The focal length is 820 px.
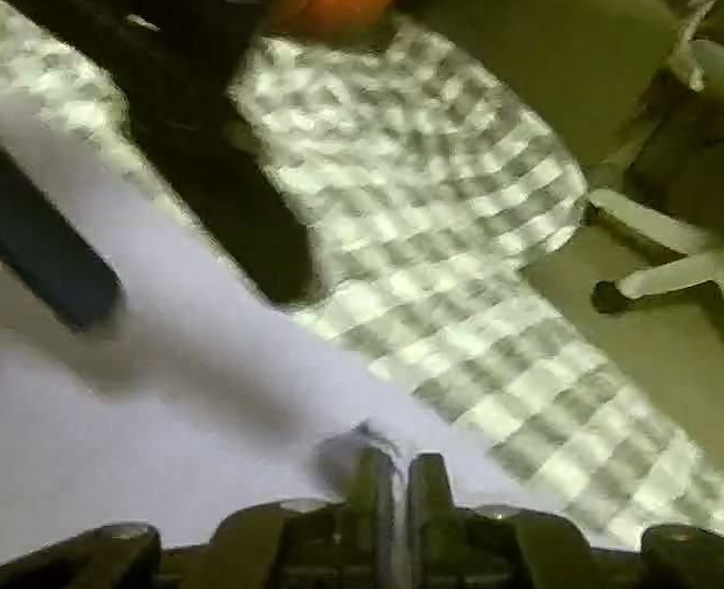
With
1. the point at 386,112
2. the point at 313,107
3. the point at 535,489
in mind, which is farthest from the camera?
the point at 386,112

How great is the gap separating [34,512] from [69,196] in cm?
13.2

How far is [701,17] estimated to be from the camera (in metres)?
1.375

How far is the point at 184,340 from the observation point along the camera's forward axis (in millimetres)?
259

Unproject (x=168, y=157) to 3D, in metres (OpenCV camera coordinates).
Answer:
(-0.032, -0.022, 0.131)

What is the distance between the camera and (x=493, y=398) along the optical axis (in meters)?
0.314

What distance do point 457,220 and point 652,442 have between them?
157 mm

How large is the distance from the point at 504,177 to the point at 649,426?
0.913ft

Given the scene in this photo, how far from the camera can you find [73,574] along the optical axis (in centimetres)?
7.8

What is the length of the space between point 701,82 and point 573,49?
843 mm

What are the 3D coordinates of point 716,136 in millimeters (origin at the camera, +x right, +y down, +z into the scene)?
(746, -331, 1600)

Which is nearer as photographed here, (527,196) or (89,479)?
(89,479)

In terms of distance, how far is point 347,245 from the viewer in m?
0.351

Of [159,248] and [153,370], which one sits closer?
[153,370]

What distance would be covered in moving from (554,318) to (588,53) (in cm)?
29.5

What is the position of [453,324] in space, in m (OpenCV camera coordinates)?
(0.038, 0.013, 0.347)

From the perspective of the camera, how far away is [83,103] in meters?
0.342

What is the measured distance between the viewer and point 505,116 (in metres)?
0.603

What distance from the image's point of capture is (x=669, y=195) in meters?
1.766

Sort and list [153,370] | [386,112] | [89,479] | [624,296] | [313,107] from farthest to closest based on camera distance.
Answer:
[624,296] → [386,112] → [313,107] → [153,370] → [89,479]

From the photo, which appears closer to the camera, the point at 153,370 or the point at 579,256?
the point at 153,370

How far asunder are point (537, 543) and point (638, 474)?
25.2 cm

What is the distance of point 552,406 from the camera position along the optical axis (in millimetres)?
328
